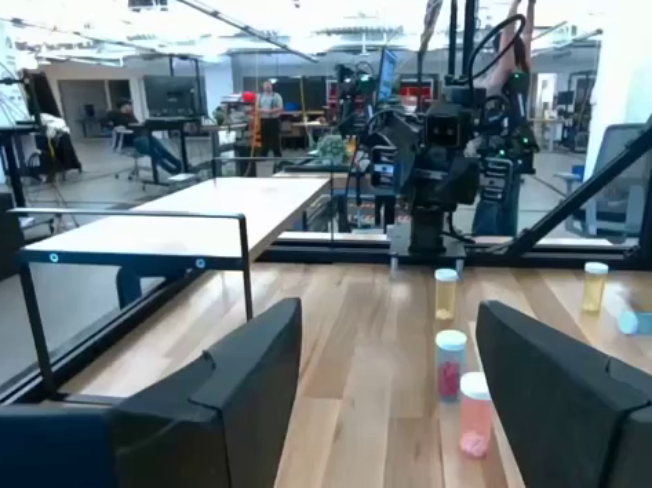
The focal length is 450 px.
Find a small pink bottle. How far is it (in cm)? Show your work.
Position in the image: (474, 426)
Edge pixels: (475, 456), (477, 372)
Size in the image = √((477 − 475)² + (456 − 372)²) = 84 px
Physical size ≈ 6.3 cm
Distance from the camera = focal length × physical size / size in the image = 450 × 6.3 / 84 = 33.8 cm
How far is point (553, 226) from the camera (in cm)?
70.8
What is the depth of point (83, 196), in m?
4.01
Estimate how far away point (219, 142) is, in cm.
410.4
